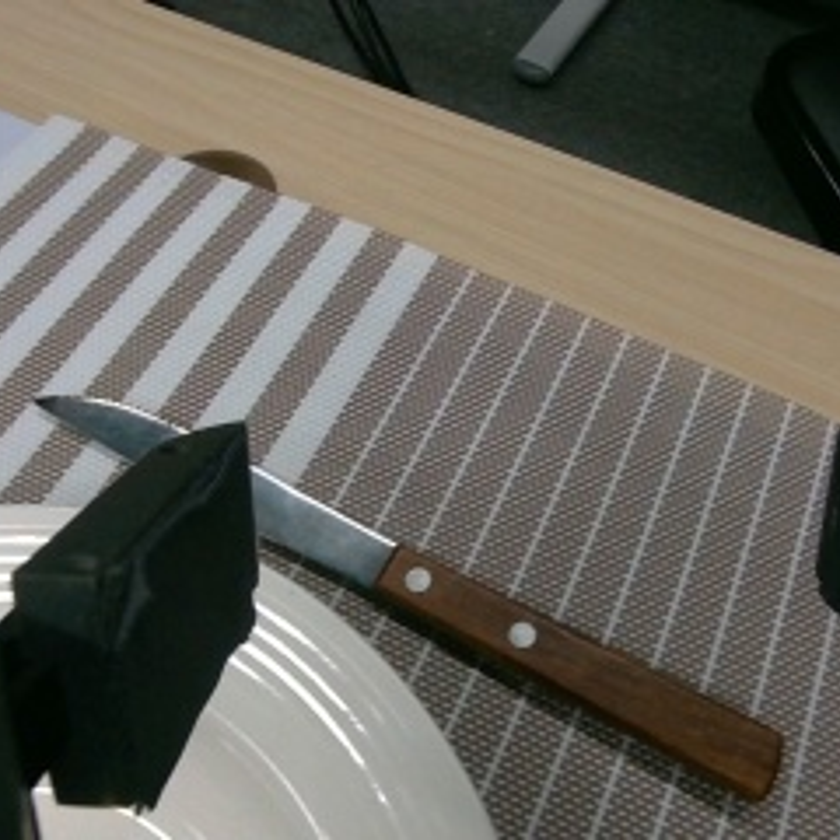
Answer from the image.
- Grasp planning: width of the wooden handle (cm)? Tell me briefly.
- Roughly 1.3 centimetres.
- wondering how long the wooden handle is
Answer in cm. Tell me briefly.
- I'd put the wooden handle at 9.6 centimetres.
- Which one is more in the foreground, the white plate or the wooden handle? Tell me briefly.
- The white plate is nearer the lens.
- What's the straight distance from the white plate near column 320, row 761 over to the wooden handle near column 722, row 743 (cm)? Tell me briefly.
- Close to 8.6 centimetres.
